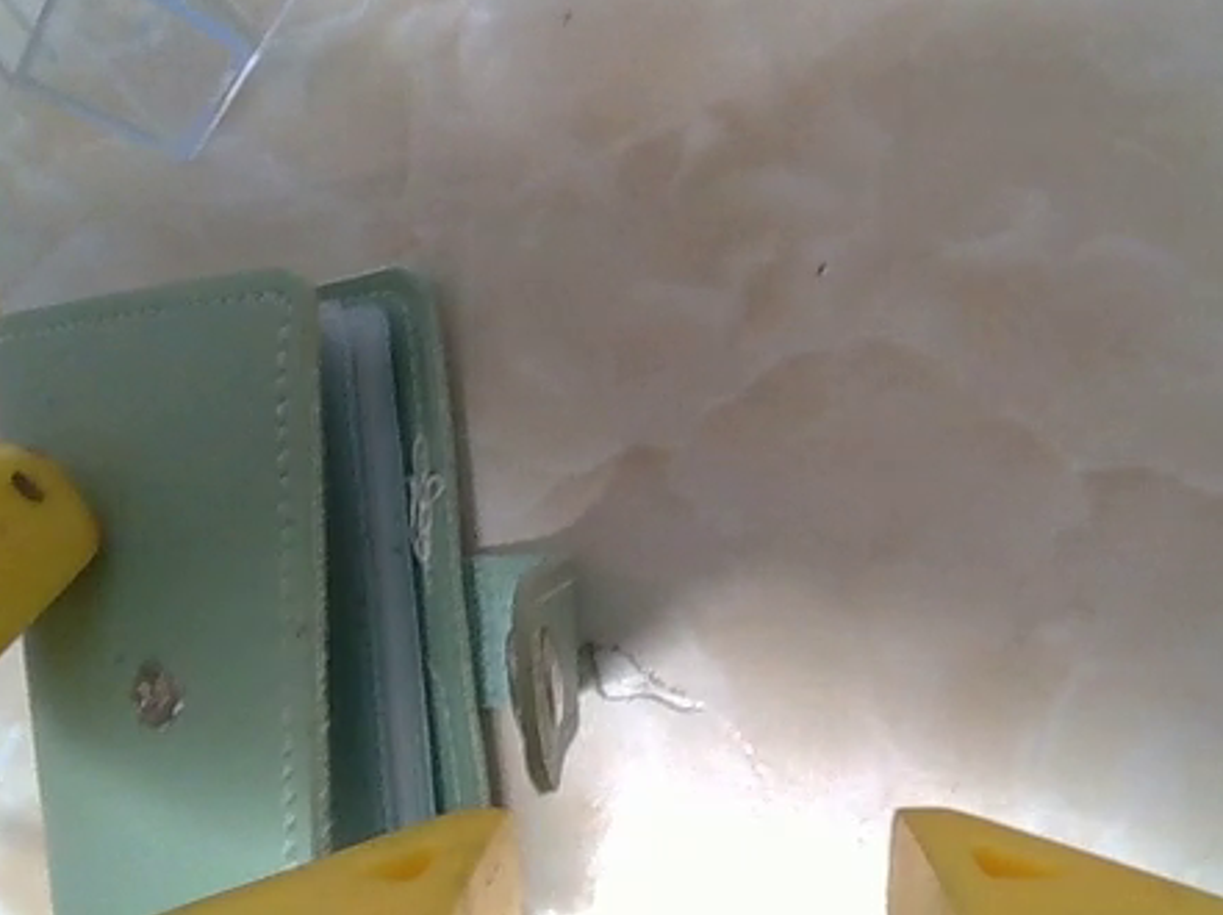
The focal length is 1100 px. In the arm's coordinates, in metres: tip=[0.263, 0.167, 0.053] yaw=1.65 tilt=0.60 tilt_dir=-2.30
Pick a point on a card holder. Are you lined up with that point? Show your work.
Card holder: at (281, 661)
Spot straight below the gripper: (854, 729)
Offset right in the image ≈ -0.063 m
Offset up in the image ≈ 0.008 m
Image right, in the arm's axes = (cos(yaw), sin(yaw)) = (cos(1.65), sin(1.65)) = (-0.079, 0.997)
Image up, in the arm's axes = (-sin(yaw), cos(yaw)) = (-0.997, -0.079)
Move = offset right * image right + offset up * image up = -0.063 * (-0.079, 0.997) + 0.008 * (-0.997, -0.079) = (-0.003, -0.063) m
Goal = tip + move = (0.263, 0.167) + (-0.003, -0.063) = (0.260, 0.104) m
Length of the move = sqrt((-0.003)^2 + (-0.063)^2) = 0.063 m
Lined up (within 0.02 m)? 0.063 >= 0.02, so no
